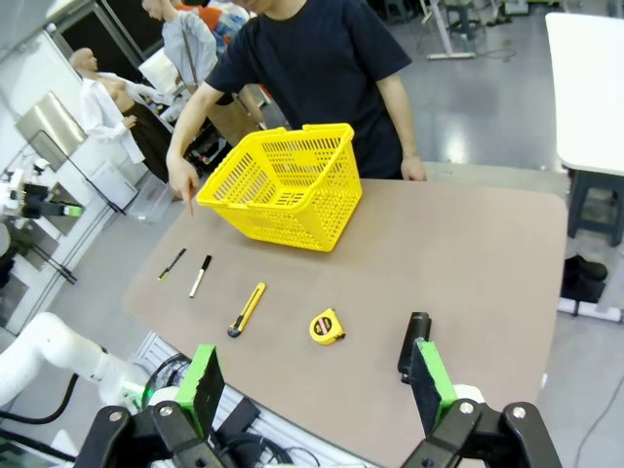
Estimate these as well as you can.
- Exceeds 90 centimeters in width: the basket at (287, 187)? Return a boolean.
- False
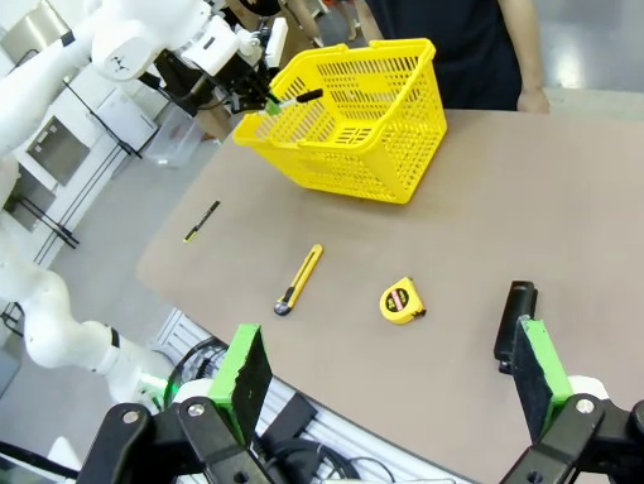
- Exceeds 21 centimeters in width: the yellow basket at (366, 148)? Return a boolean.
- True
